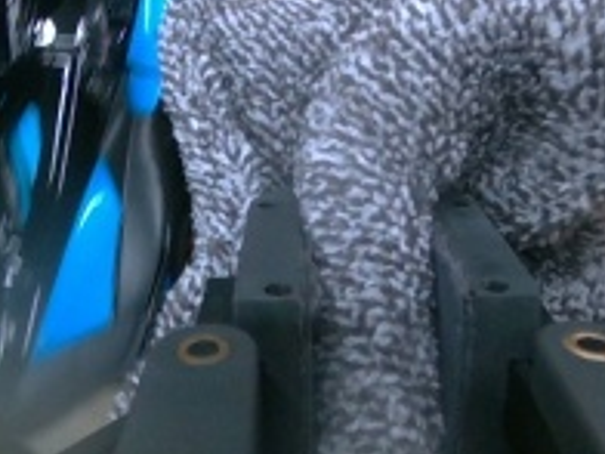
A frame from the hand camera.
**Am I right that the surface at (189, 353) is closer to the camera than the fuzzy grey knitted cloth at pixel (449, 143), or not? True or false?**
true

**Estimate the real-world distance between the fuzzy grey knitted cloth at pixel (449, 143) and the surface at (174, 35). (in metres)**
0.046

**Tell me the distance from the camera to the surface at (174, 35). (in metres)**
0.103

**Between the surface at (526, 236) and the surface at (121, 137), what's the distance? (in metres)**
0.063

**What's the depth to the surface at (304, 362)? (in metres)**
0.068

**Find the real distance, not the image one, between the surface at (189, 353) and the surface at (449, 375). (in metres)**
0.029

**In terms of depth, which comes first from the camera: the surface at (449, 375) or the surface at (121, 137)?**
surface at (449, 375)

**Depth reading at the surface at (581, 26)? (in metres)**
0.085

